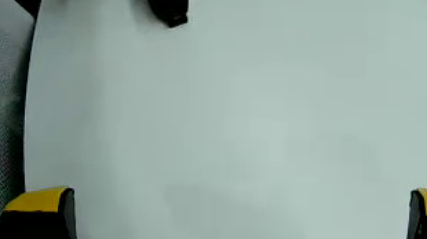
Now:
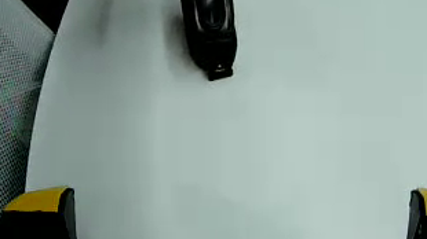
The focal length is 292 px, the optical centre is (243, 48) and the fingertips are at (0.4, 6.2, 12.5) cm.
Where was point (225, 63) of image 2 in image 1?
[180, 11]
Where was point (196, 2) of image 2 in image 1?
out of view
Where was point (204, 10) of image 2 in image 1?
out of view
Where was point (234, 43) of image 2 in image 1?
out of view
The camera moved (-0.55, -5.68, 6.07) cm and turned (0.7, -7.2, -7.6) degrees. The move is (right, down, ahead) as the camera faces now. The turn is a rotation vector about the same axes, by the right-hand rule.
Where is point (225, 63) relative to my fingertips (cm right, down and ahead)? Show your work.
Same point in image 1: (180, 11)
Lens distortion: small
Corrected for the turn = (180, 11) rotated by (-0.7, 7.2, 7.6) degrees = (223, 10)
Parallax in y = 10 - 63 = -53 px
Pixels from centre = 10 - 48 = -38 px
Depth = (focal length × move down - pixels from centre × move ahead) / parallax = (292 × (-5.68) - (-38) × 6.07) / (-53) = (-1658.56 - (-230.66)) / (-53) = -1427.9 / (-53) = 26.9 cm
Right of the camera = (x - centre x) × depth / focal length = (225 - 243) × 26.9 / 292 = -1.7 cm
Down from the camera = (y - centre y) × depth / focal length = (63 - 48) × 26.9 / 292 = 1.4 cm
From the fingertips = (right, down, depth) - fingertips = (-1.7, 1.4, 26.9) - (0.4, 6.2, 12.5) = (-2.1, -4.8, 14.4) cm
If I closed now, would that point be between the fingertips? no
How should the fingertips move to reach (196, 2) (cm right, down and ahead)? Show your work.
Same point in image 1: out of view, so can't triangulate
Estimated depth ≈ 25.9 cm
Right of the camera ≈ -4.3 cm
Down from the camera ≈ -4.2 cm
From the fingertips = (right, down, depth) - fingertips = (-4.3, -4.2, 25.9) - (0.4, 6.2, 12.5) = (-4.7, -10.4, 13.4) cm
If I closed now, would that point be between the fingertips? no
